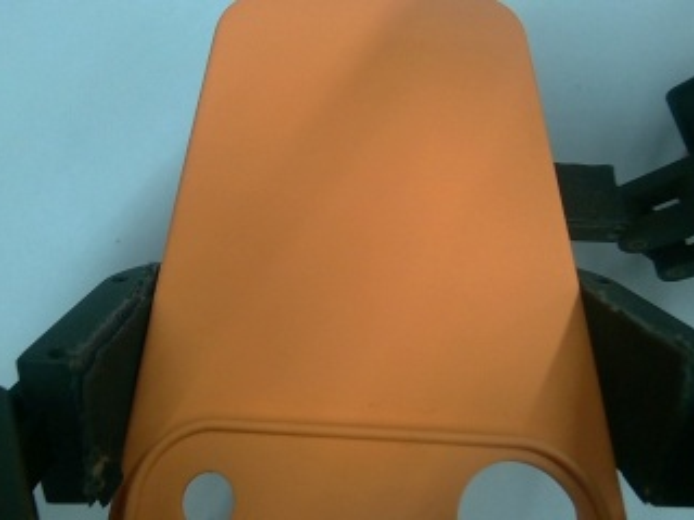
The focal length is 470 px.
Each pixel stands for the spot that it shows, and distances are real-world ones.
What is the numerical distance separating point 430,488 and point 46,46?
24.8 centimetres

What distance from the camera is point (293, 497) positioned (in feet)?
0.229

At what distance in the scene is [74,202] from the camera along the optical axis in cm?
18.0

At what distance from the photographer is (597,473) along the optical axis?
7.7 cm

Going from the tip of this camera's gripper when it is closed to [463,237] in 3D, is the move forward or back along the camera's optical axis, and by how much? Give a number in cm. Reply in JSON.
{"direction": "back", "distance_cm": 2.3}

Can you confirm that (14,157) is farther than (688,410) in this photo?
Yes

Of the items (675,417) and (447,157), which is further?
(447,157)

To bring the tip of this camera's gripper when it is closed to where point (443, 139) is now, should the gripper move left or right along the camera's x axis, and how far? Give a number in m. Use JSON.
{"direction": "right", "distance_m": 0.019}

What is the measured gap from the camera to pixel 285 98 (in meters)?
0.099

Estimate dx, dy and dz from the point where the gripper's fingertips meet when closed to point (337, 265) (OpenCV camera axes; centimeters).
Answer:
(-0.2, -0.7, -2.8)

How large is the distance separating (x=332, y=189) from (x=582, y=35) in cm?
23.4

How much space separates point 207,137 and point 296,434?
6.0 cm

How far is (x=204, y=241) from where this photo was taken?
0.279 ft

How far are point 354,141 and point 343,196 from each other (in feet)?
0.043

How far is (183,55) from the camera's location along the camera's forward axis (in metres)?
0.219

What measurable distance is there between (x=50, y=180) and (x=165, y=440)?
0.158 metres

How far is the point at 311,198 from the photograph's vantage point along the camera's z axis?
0.091 meters

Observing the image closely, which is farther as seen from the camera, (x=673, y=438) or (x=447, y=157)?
(x=447, y=157)

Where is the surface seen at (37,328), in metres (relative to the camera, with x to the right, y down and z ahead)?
(-0.110, 0.024, 0.158)

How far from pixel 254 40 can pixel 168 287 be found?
0.208ft

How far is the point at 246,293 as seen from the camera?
0.082 metres

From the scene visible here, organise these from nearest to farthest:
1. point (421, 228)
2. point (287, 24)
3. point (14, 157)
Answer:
1. point (421, 228)
2. point (287, 24)
3. point (14, 157)

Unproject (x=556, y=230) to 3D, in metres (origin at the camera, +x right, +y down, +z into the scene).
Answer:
(0.040, -0.006, 0.094)

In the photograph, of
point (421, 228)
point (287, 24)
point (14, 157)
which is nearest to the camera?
point (421, 228)

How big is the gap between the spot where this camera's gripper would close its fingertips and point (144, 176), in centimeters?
12.1

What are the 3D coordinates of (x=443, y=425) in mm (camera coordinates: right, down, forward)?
(15, 27, 77)

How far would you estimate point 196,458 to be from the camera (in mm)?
71
